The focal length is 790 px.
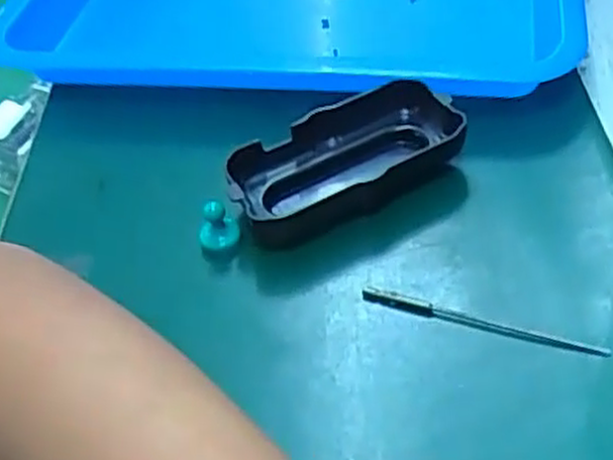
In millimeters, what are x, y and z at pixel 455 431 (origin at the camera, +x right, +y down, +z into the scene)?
(53, 72, 288)

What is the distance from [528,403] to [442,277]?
67 millimetres

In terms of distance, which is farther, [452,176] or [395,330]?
[452,176]

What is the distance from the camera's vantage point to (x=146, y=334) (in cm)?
26.4

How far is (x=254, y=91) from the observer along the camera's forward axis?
44.4 cm

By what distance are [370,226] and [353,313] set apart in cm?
4.8

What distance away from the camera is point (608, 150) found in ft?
1.211

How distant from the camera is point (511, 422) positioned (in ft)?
0.939

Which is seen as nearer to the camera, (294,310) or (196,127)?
(294,310)

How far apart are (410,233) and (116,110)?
0.659ft

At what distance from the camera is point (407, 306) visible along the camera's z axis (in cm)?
32.8

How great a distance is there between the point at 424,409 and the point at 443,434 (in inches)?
0.46

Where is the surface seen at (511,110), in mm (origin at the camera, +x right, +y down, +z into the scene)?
(109, -63, 411)

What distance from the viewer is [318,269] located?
0.352 metres

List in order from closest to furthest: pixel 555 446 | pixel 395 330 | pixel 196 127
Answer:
1. pixel 555 446
2. pixel 395 330
3. pixel 196 127

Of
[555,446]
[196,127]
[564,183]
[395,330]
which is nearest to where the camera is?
[555,446]

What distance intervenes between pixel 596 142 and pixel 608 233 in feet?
0.198

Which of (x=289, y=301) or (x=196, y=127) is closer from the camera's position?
(x=289, y=301)

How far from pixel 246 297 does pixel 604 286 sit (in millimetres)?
152

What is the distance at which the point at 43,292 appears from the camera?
0.273 m

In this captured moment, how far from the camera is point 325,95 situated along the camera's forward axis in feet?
1.403

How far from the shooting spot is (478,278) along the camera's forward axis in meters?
0.334

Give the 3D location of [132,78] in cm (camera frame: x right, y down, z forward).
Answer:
(-9.5, -8.3, 43.3)
